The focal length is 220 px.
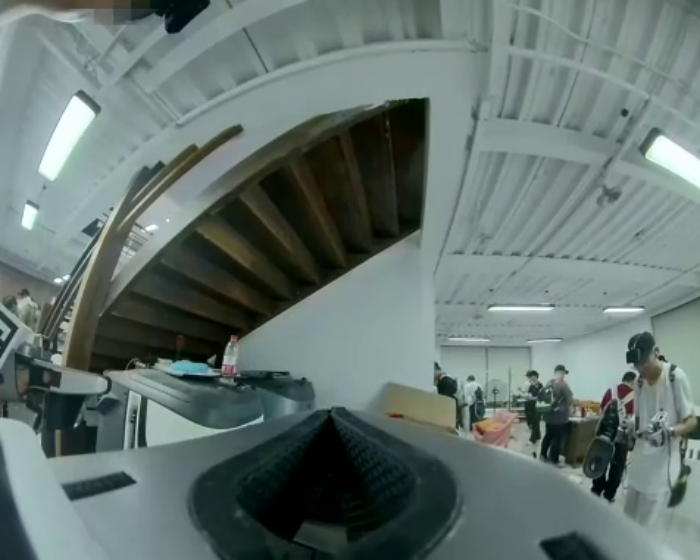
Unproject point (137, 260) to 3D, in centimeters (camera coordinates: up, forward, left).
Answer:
(12.8, 92.3, 115.6)

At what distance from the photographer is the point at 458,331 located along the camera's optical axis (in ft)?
12.67

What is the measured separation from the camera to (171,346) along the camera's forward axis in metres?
1.49

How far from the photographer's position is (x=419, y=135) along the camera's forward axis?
4.033 ft

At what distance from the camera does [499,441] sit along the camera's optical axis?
9.756ft

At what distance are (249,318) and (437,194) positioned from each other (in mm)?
1905

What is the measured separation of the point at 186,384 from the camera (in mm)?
638

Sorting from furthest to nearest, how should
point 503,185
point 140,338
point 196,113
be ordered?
point 503,185 → point 140,338 → point 196,113

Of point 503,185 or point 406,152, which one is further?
point 503,185

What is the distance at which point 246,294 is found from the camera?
1635 millimetres

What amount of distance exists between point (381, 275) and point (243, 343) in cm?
147.1

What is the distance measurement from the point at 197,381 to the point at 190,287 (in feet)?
2.85

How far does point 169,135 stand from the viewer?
0.99 m

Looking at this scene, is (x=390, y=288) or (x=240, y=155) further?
(x=390, y=288)

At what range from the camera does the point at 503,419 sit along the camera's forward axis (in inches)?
127.54

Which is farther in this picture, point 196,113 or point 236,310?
point 236,310

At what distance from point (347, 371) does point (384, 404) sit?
408 mm

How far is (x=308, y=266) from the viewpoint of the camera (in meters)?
1.74

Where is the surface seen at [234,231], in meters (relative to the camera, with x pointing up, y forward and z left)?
(0.295, 1.204, 0.673)

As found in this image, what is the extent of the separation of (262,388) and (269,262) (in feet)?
2.94

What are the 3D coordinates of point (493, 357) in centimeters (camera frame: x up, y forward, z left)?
(-148.7, 388.0, -285.9)

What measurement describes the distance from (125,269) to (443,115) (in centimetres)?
189.0

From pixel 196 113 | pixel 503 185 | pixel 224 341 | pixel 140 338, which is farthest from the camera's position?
pixel 224 341
